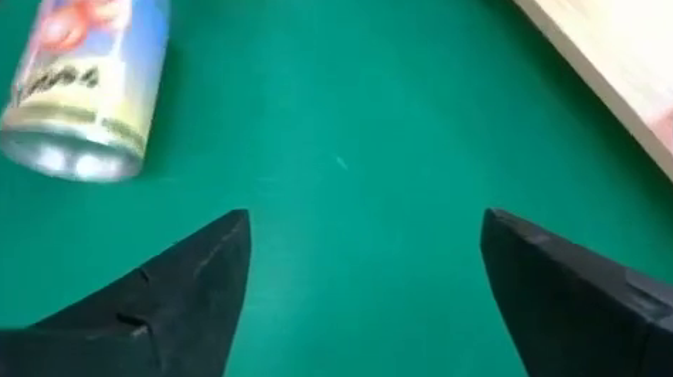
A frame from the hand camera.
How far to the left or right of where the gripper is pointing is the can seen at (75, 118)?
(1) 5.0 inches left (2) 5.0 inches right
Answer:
(1) 5.0 inches left
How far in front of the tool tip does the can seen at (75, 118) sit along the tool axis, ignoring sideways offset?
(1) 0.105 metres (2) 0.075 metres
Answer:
(1) 0.105 metres
